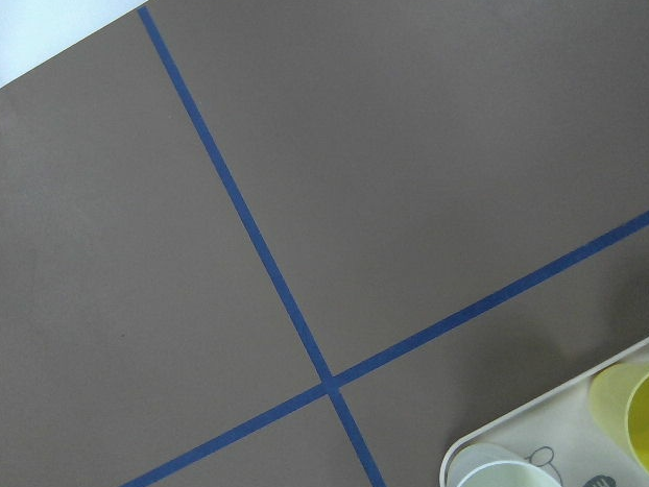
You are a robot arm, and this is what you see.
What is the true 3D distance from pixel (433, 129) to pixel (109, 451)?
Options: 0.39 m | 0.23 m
0.39 m

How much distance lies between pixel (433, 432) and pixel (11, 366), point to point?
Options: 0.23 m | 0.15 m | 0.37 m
0.37 m

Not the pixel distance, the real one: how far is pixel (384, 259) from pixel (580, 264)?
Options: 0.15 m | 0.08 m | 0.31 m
0.15 m

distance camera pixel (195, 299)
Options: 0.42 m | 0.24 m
0.42 m

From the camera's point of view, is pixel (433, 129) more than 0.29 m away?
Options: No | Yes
Yes

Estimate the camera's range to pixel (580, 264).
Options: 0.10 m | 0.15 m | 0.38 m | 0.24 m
0.38 m

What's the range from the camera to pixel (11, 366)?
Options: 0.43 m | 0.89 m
0.43 m

